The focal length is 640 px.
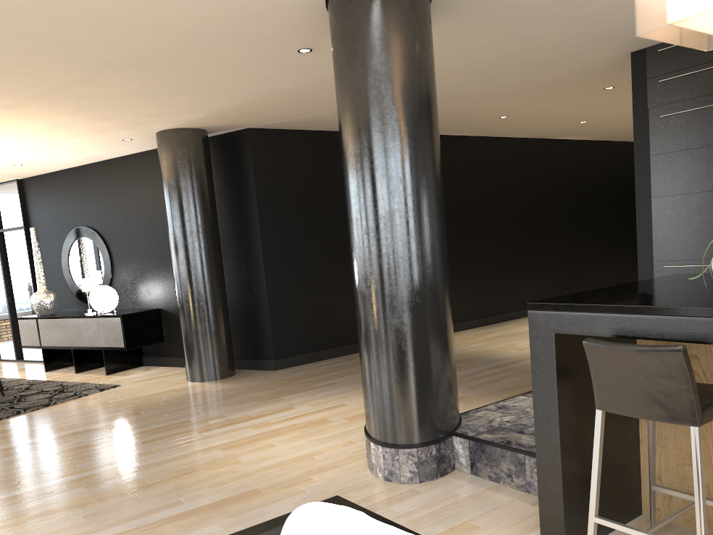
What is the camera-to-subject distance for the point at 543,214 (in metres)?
10.2

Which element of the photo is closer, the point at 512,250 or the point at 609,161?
the point at 512,250

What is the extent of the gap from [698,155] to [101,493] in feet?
16.2

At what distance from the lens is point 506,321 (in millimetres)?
9615

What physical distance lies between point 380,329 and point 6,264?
27.8ft

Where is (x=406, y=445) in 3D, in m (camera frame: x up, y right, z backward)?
(-1.00, 0.28, -3.51)

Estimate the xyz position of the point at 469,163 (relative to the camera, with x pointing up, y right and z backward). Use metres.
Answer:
(1.47, 1.61, -9.25)

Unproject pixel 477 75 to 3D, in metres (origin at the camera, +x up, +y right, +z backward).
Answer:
(1.68, 1.07, -5.81)

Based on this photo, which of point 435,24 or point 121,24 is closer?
point 121,24

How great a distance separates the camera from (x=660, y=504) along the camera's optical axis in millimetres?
2810

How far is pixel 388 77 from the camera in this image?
136 inches

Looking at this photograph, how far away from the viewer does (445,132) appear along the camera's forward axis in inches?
346

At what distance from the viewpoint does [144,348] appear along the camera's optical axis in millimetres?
8478

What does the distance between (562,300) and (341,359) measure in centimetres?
529

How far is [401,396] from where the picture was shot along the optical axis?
3513 mm

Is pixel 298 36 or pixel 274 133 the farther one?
pixel 274 133

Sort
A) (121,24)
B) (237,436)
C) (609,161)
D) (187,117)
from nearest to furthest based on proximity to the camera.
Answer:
1. (121,24)
2. (237,436)
3. (187,117)
4. (609,161)

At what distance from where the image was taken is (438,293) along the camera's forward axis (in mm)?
3613

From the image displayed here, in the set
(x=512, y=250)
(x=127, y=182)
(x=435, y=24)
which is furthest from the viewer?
(x=512, y=250)

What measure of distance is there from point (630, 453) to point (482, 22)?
2.93 m

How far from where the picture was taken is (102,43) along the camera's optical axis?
4122mm

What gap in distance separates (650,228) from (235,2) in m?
3.77

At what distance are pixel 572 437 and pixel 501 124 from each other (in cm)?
657
